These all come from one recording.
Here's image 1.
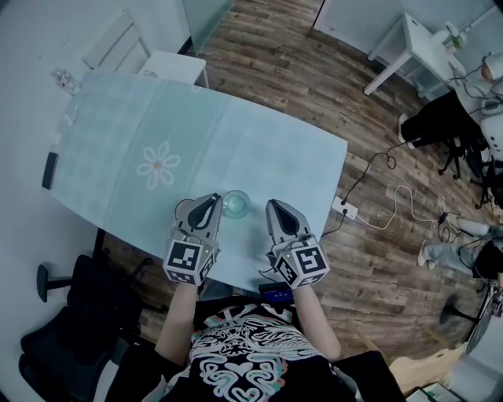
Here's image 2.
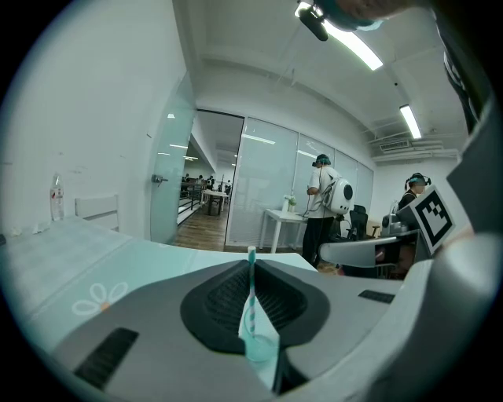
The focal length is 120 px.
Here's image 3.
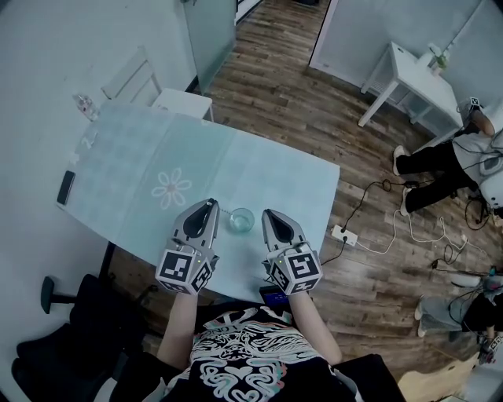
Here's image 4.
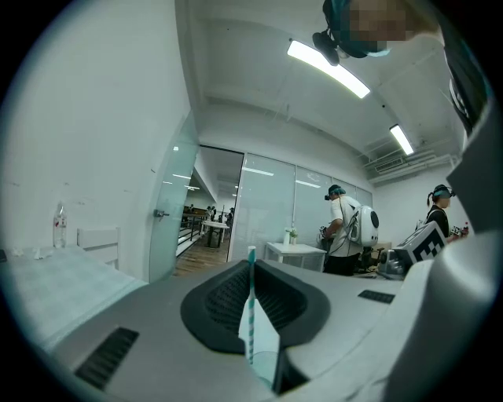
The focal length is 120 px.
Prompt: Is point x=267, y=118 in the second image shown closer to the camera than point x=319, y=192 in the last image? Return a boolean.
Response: True

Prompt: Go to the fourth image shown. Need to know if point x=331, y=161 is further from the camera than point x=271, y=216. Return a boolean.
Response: True

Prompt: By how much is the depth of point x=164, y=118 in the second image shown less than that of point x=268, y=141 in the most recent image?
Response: 1.36 metres

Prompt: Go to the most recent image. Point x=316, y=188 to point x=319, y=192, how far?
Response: 0.13 metres

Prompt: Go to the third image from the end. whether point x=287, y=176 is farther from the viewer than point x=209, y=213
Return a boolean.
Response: False

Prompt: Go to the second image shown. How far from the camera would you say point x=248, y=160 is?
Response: 1.90 metres

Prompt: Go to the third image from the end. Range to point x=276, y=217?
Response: 1.57 metres

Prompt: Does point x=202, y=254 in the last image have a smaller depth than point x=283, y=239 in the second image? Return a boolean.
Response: False

